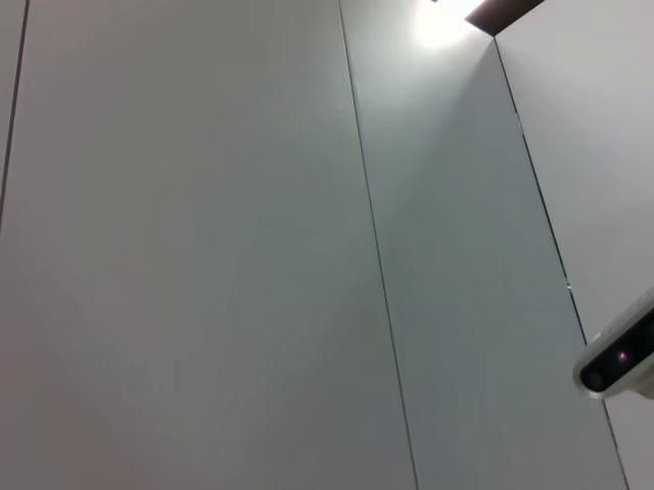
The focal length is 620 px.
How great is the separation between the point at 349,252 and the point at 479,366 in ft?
0.684

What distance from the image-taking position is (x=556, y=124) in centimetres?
97.2

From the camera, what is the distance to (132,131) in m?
0.553

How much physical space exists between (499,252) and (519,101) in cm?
32.7

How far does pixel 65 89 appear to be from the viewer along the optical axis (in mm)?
532

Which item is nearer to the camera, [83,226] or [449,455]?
[83,226]

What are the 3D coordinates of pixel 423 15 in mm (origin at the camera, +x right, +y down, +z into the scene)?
(156, -353, 951)

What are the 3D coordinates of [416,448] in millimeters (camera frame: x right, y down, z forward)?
(94, 196, 611)

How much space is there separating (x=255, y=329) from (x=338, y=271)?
0.126 meters

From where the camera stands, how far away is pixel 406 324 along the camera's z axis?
2.192ft

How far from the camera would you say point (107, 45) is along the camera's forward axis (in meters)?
0.574

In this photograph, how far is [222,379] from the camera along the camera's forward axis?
1.679 ft

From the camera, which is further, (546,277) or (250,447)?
(546,277)

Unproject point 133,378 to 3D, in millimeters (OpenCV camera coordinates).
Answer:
(-140, 98, 469)

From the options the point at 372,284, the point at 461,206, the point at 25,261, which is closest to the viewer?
the point at 25,261

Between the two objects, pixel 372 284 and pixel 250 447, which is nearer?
pixel 250 447

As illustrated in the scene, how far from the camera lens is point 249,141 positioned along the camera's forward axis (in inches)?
24.85

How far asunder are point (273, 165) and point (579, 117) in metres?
0.548

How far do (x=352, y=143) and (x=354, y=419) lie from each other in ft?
1.049

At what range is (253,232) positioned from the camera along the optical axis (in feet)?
1.934

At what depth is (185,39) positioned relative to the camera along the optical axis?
63.3cm

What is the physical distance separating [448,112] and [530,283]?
26.4 centimetres

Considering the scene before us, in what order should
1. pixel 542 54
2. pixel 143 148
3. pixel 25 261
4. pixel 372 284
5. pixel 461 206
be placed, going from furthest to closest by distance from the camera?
pixel 542 54 → pixel 461 206 → pixel 372 284 → pixel 143 148 → pixel 25 261
